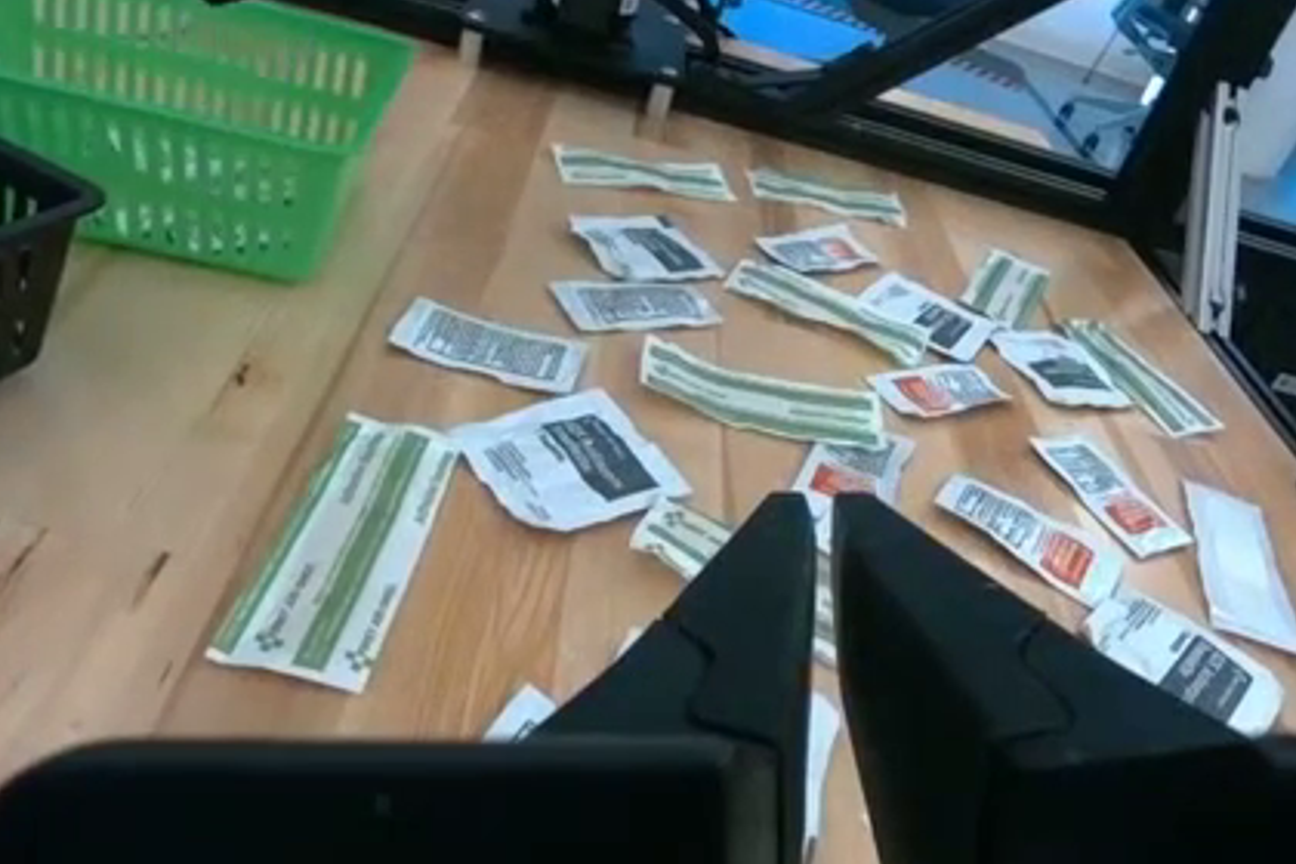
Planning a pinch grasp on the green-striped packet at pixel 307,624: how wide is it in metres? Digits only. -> 0.034
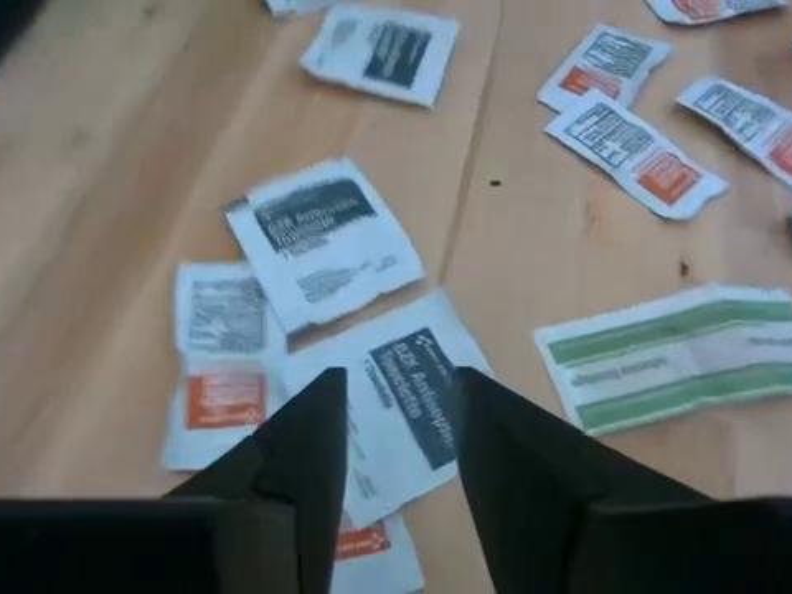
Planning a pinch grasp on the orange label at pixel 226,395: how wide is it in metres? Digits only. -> 0.021
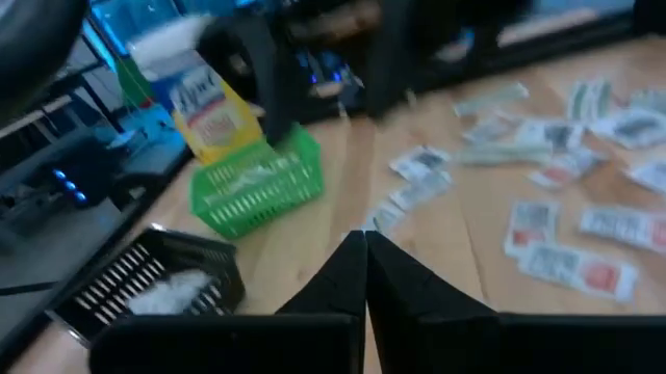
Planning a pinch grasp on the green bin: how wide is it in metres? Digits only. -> 0.142
